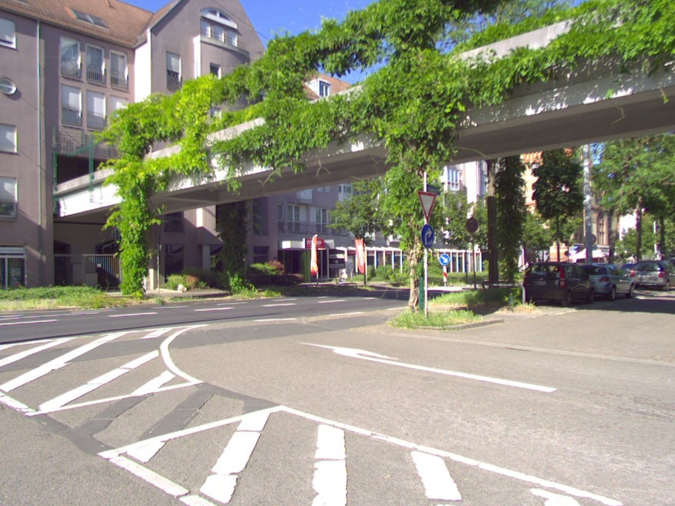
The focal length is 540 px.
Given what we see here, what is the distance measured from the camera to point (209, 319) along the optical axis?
49.3ft

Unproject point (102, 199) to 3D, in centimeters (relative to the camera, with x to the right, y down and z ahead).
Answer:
(-1187, -261, 2666)

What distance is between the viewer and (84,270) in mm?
31230

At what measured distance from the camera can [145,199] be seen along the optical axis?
75.0 ft

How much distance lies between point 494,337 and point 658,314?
8.90 metres

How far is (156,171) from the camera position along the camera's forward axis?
21.5m

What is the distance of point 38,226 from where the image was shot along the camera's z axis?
95.9 ft

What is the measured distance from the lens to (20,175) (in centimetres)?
2864

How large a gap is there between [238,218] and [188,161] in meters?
6.77

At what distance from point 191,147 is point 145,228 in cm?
472

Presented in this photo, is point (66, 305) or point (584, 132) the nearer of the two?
point (584, 132)

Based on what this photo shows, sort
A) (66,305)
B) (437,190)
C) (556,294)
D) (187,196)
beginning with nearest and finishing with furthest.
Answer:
1. (437,190)
2. (556,294)
3. (66,305)
4. (187,196)

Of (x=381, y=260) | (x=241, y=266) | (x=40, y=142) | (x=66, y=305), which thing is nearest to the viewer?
(x=66, y=305)

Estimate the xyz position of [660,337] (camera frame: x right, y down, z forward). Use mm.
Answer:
(6698, 1702, 11837)

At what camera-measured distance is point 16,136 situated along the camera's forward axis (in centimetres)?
2856

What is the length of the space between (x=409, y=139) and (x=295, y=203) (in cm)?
3111

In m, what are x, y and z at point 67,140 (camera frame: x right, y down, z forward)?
(-15.74, -6.37, 30.61)

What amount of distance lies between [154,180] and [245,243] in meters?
6.35

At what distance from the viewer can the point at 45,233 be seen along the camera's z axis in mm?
29593

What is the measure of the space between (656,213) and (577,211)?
18270 millimetres

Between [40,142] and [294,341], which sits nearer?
[294,341]

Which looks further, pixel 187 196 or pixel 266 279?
pixel 266 279

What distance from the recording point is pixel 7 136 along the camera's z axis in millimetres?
28263
